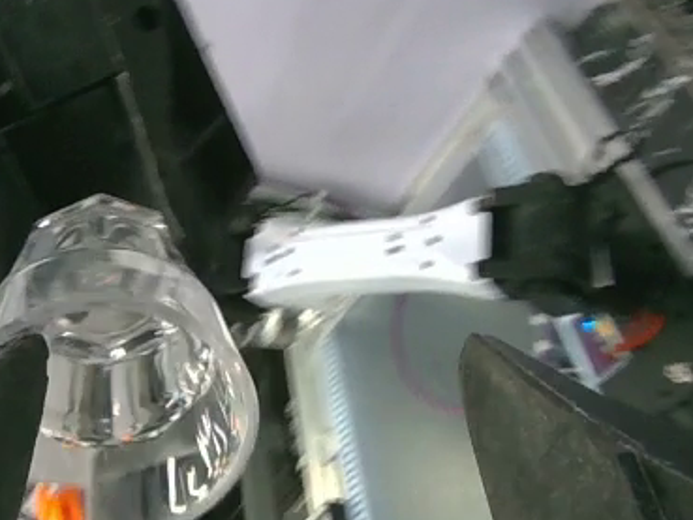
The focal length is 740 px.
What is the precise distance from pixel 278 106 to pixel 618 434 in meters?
0.727

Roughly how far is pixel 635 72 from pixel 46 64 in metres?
0.548

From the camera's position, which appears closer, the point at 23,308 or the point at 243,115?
the point at 23,308

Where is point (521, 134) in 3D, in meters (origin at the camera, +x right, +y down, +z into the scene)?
(0.171, -0.126, 0.755)

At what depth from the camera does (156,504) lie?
0.509ft

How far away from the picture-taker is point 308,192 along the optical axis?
2.894 feet

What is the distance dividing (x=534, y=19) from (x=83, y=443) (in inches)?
28.27

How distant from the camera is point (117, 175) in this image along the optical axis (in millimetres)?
237

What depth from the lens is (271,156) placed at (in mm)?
837

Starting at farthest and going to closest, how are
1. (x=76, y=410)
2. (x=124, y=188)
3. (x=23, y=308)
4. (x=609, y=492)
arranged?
(x=124, y=188)
(x=76, y=410)
(x=23, y=308)
(x=609, y=492)

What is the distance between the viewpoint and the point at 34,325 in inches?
5.41

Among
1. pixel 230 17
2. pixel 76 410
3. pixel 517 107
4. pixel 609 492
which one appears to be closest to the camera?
pixel 609 492

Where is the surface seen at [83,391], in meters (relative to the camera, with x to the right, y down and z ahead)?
(-0.059, 0.029, 0.158)

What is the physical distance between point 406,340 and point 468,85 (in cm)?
29.0

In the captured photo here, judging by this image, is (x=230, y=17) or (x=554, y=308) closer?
(x=554, y=308)

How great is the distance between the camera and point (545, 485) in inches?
4.32

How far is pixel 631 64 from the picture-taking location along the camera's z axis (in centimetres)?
64.8

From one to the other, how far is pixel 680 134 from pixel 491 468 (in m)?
0.530

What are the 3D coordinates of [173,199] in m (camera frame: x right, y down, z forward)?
(-0.045, -0.016, 0.187)

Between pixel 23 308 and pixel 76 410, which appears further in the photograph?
pixel 76 410

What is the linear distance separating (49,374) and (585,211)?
1.421ft

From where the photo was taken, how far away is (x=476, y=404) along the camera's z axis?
142 mm

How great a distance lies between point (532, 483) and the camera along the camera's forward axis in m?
0.115
